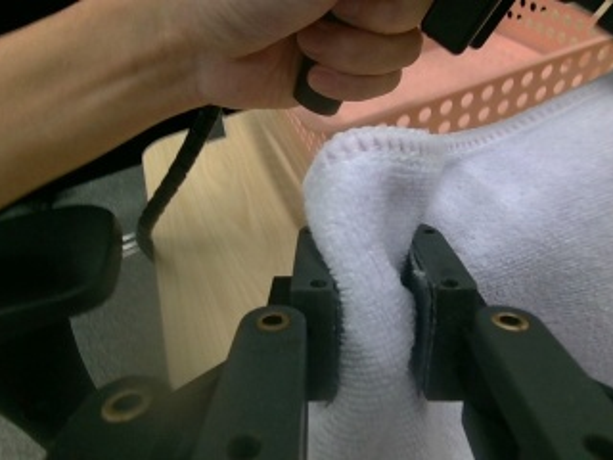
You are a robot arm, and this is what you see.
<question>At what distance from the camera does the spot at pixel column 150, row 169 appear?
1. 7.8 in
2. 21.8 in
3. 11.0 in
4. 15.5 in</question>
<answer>4.</answer>
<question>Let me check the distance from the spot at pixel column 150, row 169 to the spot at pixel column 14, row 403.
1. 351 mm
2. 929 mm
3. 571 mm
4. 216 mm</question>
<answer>4.</answer>
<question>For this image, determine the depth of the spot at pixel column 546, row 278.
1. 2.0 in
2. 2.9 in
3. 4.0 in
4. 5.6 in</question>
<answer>3.</answer>
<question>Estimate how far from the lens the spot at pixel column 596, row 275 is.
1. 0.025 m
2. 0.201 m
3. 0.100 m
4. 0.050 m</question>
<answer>3.</answer>
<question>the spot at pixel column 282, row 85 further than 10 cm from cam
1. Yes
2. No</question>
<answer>1.</answer>
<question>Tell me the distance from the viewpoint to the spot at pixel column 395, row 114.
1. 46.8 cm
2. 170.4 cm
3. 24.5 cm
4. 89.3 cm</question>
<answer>3.</answer>
